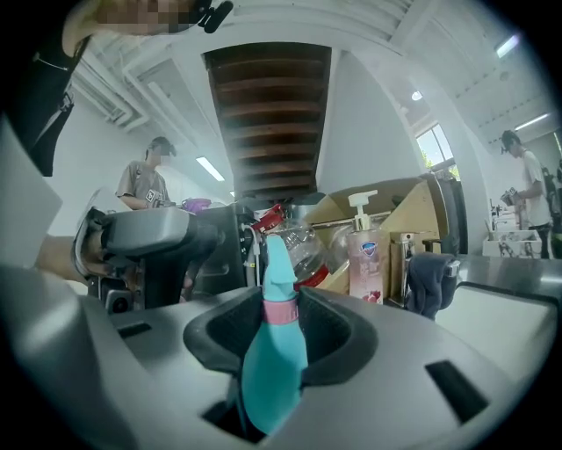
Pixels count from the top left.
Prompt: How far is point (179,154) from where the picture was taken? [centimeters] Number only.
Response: 183.6

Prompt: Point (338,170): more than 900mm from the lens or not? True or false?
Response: True.

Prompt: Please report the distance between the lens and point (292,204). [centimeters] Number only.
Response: 143.2

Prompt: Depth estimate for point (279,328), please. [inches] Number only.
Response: 3.7

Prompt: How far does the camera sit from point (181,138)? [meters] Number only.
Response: 1.519

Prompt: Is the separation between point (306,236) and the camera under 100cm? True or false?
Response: True.

